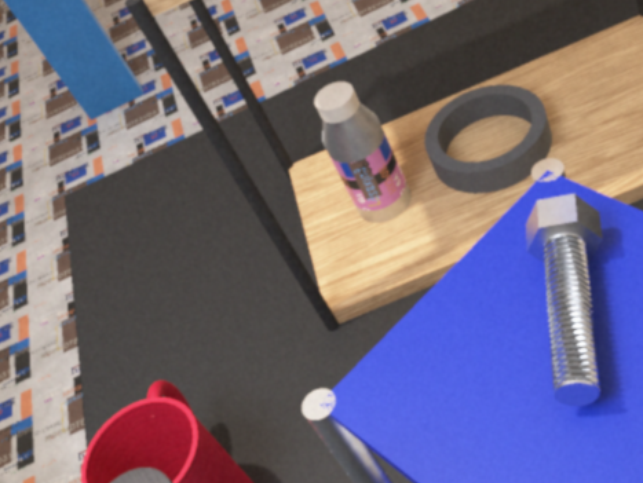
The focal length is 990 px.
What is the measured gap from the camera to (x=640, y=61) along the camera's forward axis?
0.796m

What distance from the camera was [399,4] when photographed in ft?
6.989

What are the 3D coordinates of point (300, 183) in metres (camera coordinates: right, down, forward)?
(-0.017, -0.050, 0.852)

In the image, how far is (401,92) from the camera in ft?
2.971

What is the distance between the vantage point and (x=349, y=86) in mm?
722

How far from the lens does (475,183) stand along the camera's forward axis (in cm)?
75.8

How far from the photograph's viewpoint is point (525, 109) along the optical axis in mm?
787

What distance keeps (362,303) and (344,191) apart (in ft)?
0.399

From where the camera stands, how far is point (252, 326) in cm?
78.3

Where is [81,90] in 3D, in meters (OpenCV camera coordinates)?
(-0.527, -0.334, 2.219)

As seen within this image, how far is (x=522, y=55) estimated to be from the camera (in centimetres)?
87.7

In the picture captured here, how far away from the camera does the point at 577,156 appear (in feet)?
2.471

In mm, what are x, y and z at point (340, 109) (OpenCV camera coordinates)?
(14, -95, 712)
